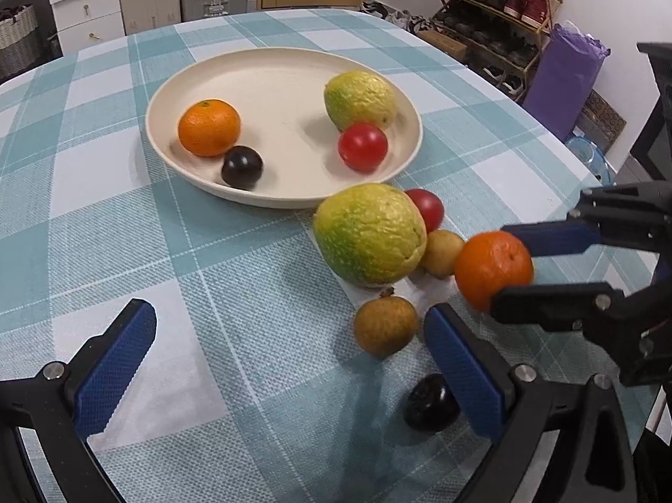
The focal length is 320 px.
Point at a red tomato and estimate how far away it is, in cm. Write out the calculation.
Pixel: (362, 146)
Edges: (339, 135), (385, 158)
Apparent size = √((385 − 339)² + (158 − 135)²) = 51 px
True size ≈ 3.7 cm
Distance = focal length × true size ÷ apparent size = 320 × 3.7 ÷ 51 = 23.2 cm
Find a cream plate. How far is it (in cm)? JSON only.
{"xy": [288, 66], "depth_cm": 32.8}
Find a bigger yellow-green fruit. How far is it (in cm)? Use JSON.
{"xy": [369, 234], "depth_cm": 14.7}
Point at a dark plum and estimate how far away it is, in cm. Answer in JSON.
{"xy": [431, 402], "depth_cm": 11.4}
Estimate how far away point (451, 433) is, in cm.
12.3
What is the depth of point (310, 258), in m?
0.195
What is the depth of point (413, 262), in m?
0.154
